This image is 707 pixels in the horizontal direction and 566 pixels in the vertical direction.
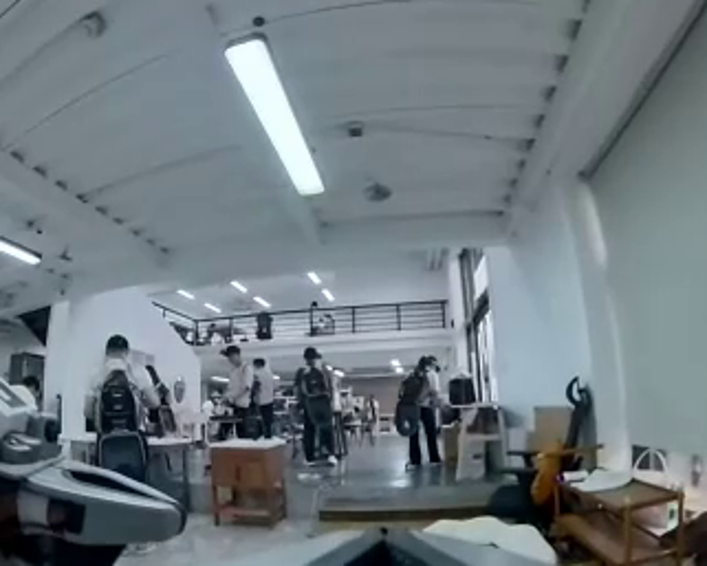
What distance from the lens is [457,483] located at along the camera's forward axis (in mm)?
2712

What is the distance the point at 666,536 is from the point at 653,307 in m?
1.146

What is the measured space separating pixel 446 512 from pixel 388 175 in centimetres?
287.2

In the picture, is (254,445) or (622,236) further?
(254,445)

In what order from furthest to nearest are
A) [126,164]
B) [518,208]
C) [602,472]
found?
[518,208], [126,164], [602,472]

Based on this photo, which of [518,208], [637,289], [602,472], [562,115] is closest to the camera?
[602,472]

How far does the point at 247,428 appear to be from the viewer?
371.4 centimetres

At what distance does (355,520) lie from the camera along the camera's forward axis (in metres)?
2.315

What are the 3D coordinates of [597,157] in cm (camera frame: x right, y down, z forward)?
(157.5, -92.5, 189.2)

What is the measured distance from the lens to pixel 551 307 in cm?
228.5

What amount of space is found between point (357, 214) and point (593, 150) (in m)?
2.142

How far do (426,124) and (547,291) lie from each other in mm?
1539

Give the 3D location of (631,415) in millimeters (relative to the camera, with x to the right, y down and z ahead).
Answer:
(1628, 694, 1435)

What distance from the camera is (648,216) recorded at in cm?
141.5

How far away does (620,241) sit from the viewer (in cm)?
169.1

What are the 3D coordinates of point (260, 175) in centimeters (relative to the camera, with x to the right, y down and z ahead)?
(-75.1, -89.2, 274.1)

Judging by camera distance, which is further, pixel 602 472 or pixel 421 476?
pixel 421 476

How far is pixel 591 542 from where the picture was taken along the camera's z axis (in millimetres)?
855

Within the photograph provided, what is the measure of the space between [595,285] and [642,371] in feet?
2.046

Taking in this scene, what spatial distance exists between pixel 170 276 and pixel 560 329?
401.0cm

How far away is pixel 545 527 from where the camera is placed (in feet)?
4.473

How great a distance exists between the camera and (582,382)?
1731mm

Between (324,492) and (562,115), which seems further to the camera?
(324,492)
